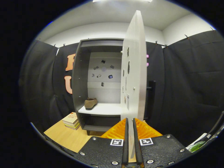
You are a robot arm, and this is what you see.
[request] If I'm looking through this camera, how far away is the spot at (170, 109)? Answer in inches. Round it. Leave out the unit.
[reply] 30
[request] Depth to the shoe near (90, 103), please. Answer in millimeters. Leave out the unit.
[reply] 536
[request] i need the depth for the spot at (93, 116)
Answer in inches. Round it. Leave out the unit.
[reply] 29
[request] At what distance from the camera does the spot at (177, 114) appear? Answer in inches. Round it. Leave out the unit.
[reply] 25
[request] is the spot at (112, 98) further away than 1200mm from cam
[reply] No.
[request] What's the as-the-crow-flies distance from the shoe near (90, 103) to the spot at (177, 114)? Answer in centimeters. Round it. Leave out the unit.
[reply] 102
